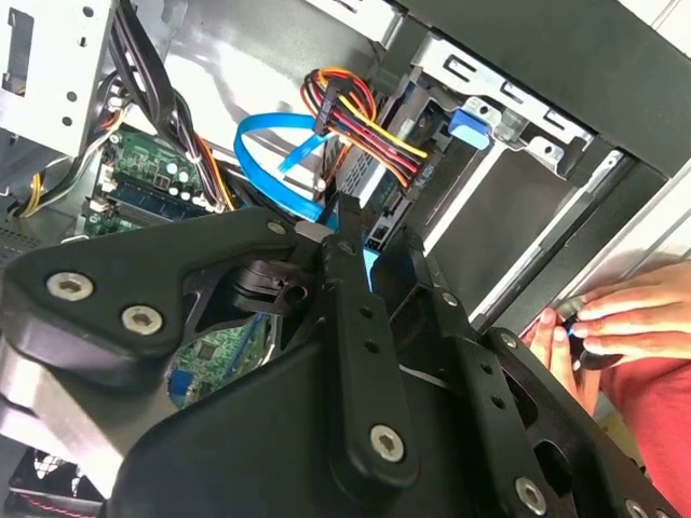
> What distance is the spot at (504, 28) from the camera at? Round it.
About 14 cm
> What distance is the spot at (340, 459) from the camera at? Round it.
About 6 cm
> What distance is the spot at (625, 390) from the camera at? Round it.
About 65 cm
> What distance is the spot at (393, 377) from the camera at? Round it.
About 8 cm
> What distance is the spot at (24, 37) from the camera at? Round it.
About 14 cm
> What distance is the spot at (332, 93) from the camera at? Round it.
About 17 cm
